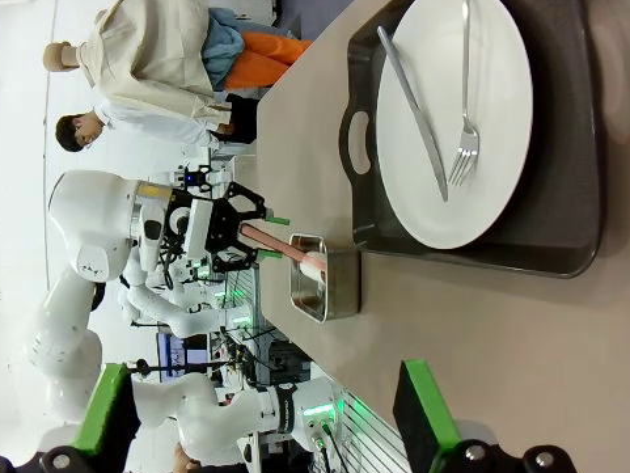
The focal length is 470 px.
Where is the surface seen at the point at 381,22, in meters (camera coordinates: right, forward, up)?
(0.083, 0.524, 0.254)

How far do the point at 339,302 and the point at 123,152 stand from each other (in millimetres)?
3266

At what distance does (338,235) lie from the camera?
760 mm

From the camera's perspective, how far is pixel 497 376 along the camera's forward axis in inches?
15.57

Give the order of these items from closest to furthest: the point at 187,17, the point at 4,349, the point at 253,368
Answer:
the point at 187,17, the point at 253,368, the point at 4,349

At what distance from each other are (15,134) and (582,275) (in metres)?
3.887

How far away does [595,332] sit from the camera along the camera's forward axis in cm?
29.3

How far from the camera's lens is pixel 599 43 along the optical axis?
0.274 m

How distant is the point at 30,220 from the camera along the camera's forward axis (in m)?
3.222

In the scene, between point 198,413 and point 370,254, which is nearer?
point 370,254

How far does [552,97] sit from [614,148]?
0.073m

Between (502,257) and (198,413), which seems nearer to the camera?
(502,257)

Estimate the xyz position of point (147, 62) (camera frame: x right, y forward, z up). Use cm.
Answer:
(-70.1, 183.6, 74.8)

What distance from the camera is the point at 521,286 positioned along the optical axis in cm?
37.0

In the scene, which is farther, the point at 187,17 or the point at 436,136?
the point at 187,17

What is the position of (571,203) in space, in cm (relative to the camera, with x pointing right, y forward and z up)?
(19.1, 31.6, 2.5)

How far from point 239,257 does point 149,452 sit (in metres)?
3.259

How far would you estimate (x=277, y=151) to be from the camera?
111.4 centimetres

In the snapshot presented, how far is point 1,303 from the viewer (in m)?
3.154

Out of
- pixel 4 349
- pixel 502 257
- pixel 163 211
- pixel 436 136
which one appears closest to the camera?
pixel 502 257

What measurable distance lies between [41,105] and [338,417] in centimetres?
337.9

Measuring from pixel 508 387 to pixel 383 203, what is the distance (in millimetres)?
291

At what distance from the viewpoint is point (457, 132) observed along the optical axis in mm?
430
